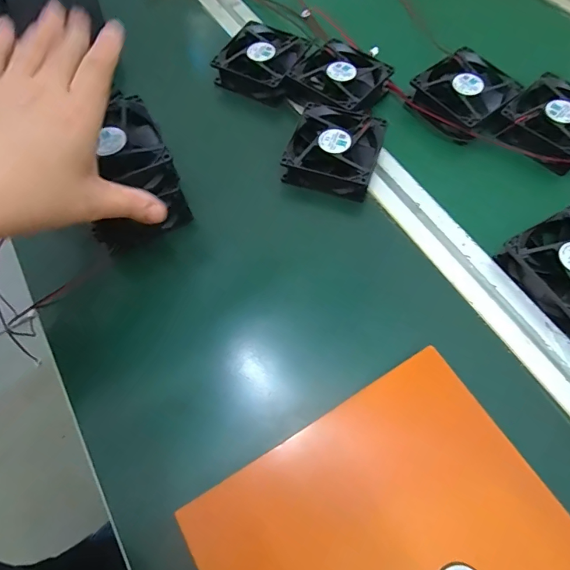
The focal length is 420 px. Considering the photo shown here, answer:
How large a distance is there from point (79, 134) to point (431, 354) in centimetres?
26.5

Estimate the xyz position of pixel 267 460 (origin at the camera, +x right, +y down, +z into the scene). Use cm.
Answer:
(-1.1, 11.1, 26.4)

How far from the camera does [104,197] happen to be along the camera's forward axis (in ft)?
0.87

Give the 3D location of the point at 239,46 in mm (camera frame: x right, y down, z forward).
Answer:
(-48, -251, 438)

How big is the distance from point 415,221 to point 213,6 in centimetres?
38.0

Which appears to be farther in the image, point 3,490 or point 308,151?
point 3,490

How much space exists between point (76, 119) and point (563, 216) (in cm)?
36.8

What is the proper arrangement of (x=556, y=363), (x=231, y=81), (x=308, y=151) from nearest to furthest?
(x=556, y=363)
(x=308, y=151)
(x=231, y=81)

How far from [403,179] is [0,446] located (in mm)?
1024

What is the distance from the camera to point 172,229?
0.37 meters

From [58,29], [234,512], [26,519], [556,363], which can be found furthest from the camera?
[26,519]

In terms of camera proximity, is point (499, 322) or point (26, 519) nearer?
point (499, 322)

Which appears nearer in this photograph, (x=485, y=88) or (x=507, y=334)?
(x=507, y=334)

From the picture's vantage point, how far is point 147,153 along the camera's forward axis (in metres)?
0.31

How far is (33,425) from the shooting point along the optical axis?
0.90m

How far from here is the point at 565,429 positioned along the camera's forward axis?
0.29m

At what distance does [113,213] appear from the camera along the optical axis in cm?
27.7

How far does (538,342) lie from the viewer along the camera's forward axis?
314 mm

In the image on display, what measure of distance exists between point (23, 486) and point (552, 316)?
3.205 ft

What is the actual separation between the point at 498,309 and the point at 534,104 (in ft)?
0.69

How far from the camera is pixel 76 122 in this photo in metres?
0.24

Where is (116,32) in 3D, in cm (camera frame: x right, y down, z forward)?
(-11.3, -17.0, 28.0)

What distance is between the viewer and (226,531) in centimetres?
24.7
